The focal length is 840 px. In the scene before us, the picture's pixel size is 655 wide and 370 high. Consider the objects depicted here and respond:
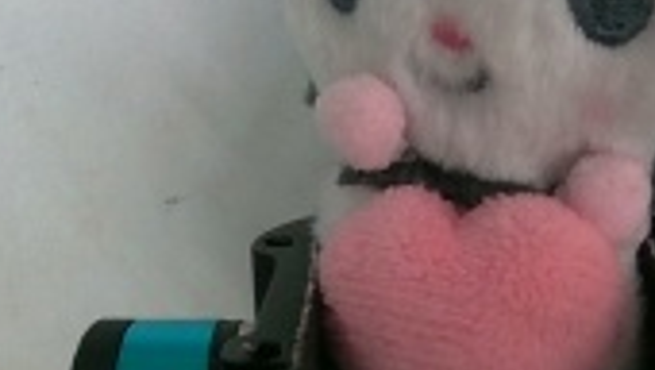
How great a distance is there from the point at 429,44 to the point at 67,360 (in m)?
0.08

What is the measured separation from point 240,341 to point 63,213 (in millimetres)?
64

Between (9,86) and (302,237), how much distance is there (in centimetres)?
6.2

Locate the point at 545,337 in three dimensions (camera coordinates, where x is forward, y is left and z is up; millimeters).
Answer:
(79, -21, -15)

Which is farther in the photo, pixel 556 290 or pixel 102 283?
pixel 102 283

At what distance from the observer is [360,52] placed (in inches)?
3.34

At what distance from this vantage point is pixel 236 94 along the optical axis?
5.14 inches

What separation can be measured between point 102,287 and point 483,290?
71 millimetres

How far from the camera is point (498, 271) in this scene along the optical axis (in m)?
0.08

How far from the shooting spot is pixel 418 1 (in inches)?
3.15

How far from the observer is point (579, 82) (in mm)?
78

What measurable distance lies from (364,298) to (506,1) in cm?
3.1

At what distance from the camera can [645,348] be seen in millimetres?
86

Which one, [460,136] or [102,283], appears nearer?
[460,136]

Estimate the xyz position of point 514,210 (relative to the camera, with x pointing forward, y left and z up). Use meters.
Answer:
(0.080, -0.018, -0.002)

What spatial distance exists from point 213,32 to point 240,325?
0.06 metres

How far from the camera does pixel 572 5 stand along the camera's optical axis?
76 mm

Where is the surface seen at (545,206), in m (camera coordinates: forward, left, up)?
(0.080, -0.021, -0.002)

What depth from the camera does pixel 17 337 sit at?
0.13 meters

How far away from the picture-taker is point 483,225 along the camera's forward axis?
0.08 m
